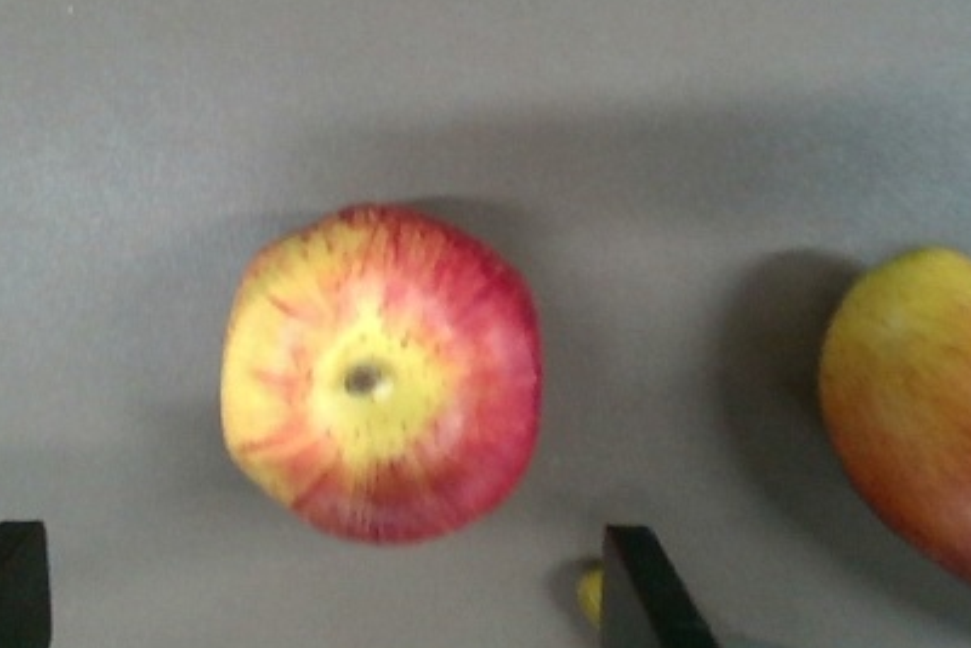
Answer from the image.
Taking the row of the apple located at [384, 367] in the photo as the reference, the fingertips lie below it.
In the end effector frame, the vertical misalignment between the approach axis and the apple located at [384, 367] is 3.1 cm up.
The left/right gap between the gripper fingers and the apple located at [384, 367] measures 1.0 cm right.
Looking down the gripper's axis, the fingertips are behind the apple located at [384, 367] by 2.5 cm.
